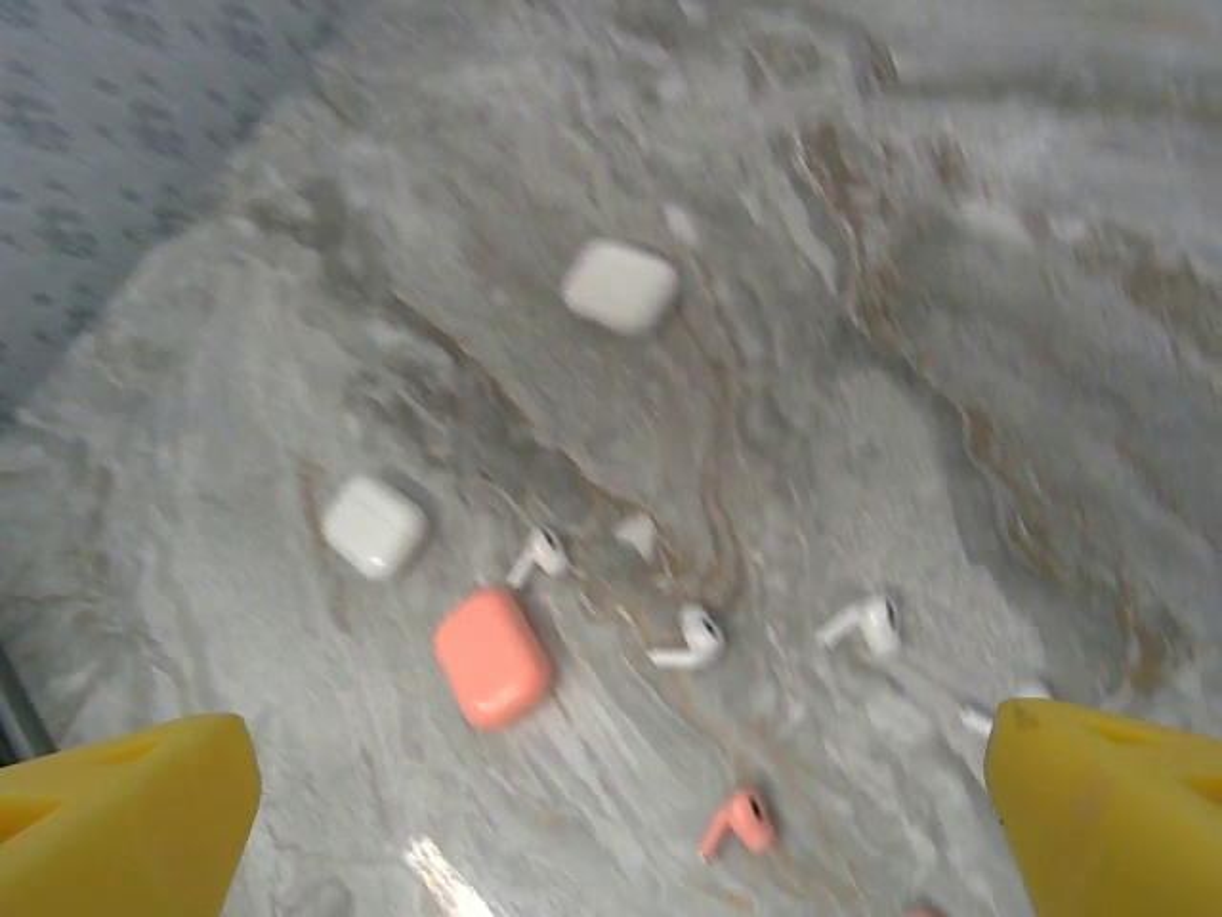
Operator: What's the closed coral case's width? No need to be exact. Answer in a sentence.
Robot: The span of the closed coral case from edge to edge is 44 millimetres.
